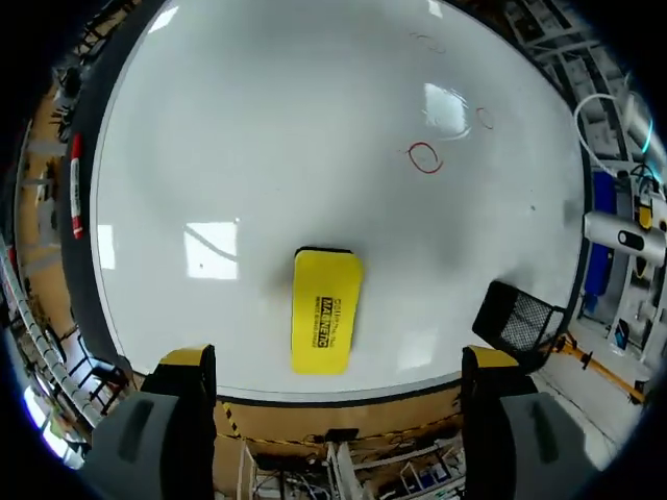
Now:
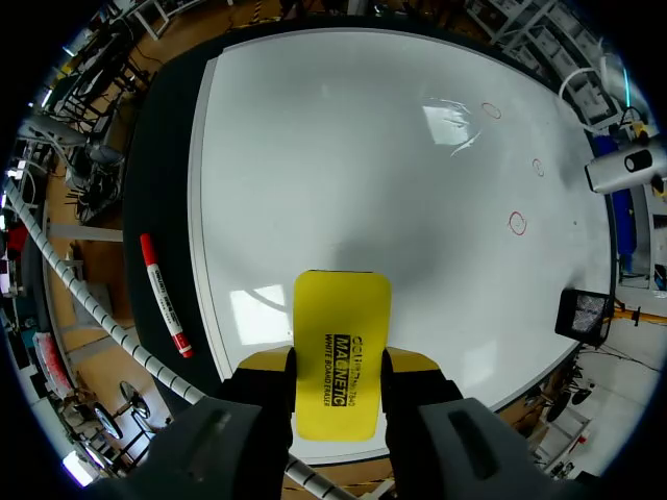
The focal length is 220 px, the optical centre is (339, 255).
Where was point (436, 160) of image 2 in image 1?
[315, 66]
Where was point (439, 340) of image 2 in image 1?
[263, 263]
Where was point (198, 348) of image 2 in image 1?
[85, 231]
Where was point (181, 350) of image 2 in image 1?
[75, 231]
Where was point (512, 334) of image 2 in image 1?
[390, 303]
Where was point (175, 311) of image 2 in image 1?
[79, 197]
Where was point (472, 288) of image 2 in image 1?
[321, 210]
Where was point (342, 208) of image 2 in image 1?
[196, 105]
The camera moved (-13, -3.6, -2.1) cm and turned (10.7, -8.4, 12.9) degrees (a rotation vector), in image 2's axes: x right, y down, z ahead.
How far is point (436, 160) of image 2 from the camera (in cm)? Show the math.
Same point in image 1: (315, 66)
Lens distortion: too large to triangulate
Depth ~ 19.3 cm
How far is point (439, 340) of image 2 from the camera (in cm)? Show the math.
Same point in image 1: (263, 263)
Lens distortion: too large to triangulate
Depth ~ 19.3 cm
